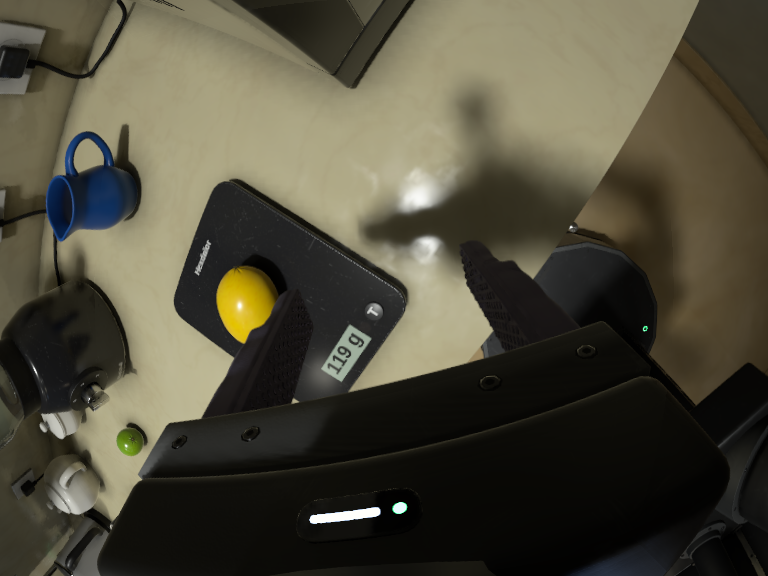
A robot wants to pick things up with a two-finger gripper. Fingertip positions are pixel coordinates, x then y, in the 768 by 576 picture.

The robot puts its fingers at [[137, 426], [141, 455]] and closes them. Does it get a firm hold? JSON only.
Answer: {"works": true}

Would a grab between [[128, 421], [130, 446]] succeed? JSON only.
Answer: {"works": true}

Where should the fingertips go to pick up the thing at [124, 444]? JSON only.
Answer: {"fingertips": [[121, 422], [148, 453]]}

